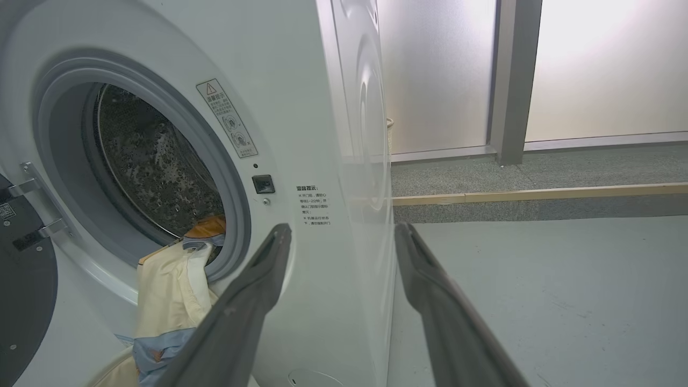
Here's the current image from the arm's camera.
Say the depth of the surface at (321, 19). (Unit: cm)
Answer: Around 20.7 centimetres
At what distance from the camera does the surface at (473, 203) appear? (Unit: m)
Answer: Around 0.936 metres
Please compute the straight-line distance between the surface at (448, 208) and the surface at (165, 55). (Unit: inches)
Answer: Around 36.6 inches
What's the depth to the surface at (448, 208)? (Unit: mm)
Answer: Around 964 millimetres
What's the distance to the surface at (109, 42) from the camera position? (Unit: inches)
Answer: Around 10.3 inches
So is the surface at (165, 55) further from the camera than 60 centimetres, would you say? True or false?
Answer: False
